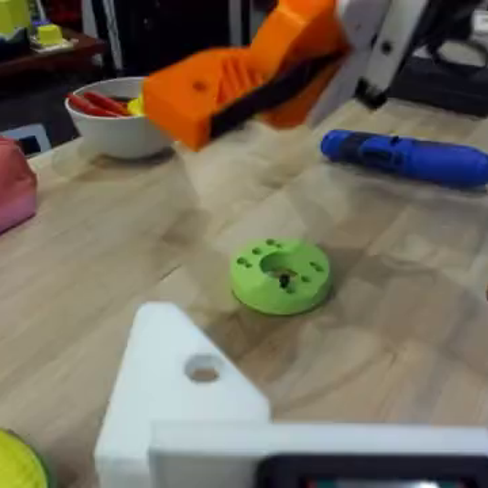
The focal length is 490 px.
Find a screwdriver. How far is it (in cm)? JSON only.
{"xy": [411, 155], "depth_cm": 57.3}
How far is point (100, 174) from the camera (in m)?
0.61
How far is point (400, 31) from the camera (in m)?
0.29
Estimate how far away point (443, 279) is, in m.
0.45
